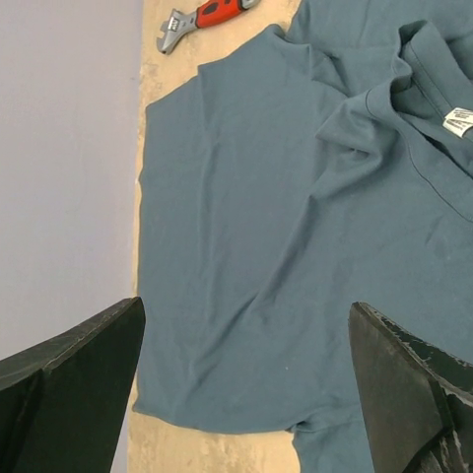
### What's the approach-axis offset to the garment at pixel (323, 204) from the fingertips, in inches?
The garment at pixel (323, 204) is 8.3 in ahead.

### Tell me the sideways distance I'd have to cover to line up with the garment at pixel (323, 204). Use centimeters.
Looks like 6.1 cm right.

